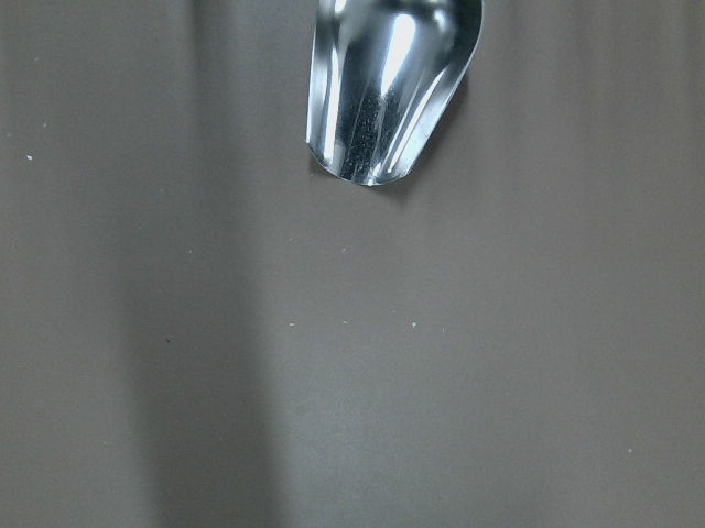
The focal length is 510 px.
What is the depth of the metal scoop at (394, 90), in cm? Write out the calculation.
Physical span ≈ 8.8 cm
Edge pixels: (309, 83), (452, 95)
Span in the image = sqrt((452 - 309)^2 + (95 - 83)^2) = 144 px
Depth = focal length * physical span / span in the image = 510 * 8.8 / 144 = 31.2 cm
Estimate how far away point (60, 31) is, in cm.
32.6
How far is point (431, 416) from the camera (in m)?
0.351
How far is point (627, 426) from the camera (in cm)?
35.7
